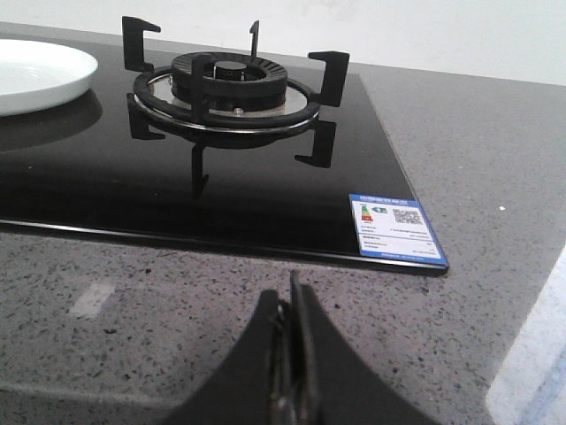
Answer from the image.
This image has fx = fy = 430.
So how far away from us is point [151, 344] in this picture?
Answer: approximately 17 cm
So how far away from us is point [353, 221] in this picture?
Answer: approximately 26 cm
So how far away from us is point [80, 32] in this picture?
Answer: approximately 66 cm
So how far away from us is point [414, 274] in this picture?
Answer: approximately 23 cm
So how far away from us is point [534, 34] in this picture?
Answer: approximately 66 cm
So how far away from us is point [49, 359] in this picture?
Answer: approximately 16 cm
